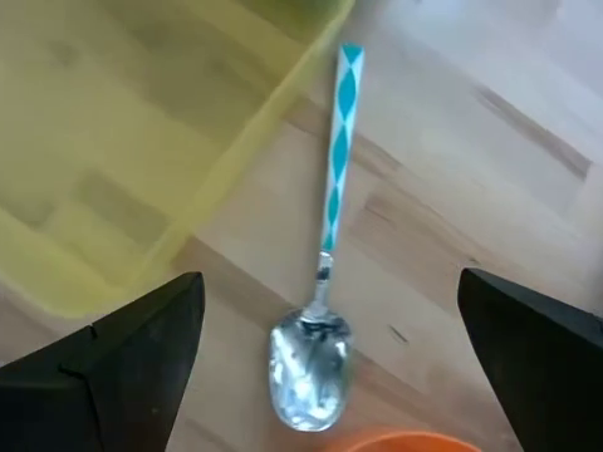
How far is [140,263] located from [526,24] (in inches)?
10.85

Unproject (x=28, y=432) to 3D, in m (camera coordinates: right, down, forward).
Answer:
(-0.032, 0.024, 0.047)

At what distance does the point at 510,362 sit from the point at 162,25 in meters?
0.237

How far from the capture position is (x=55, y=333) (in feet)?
0.646

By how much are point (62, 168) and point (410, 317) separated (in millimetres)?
198

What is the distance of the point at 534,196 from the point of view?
0.790 feet

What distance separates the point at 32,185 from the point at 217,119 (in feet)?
0.328

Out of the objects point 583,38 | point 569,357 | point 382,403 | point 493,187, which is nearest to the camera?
point 569,357

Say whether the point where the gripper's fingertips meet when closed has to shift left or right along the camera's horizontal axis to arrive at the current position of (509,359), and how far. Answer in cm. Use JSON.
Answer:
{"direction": "right", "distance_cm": 3.3}

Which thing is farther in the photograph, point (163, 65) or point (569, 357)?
point (163, 65)

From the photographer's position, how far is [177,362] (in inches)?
3.48

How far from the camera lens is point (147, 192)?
0.214 m

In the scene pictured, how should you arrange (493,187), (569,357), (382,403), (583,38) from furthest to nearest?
(583,38)
(493,187)
(382,403)
(569,357)

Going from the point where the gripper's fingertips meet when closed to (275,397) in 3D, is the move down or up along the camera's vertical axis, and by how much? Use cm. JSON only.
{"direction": "down", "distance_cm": 5.9}

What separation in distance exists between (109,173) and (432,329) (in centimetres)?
18.9

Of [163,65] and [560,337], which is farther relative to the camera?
[163,65]

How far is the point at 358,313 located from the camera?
21.8 cm

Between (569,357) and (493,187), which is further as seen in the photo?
(493,187)

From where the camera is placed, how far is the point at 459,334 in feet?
0.729

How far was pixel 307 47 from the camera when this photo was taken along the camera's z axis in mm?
238

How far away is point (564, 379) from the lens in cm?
7.1

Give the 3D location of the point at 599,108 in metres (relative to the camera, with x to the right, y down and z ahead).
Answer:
(0.188, -0.074, 0.256)

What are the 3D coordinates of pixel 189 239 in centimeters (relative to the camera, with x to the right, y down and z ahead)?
(-5.8, 0.7, 21.4)

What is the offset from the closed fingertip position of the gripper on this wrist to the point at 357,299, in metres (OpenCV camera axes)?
(0.019, 0.020, 0.110)

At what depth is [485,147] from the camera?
24.3 cm

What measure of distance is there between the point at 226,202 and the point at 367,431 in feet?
0.455

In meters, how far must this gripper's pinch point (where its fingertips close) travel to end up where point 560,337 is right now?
0.051
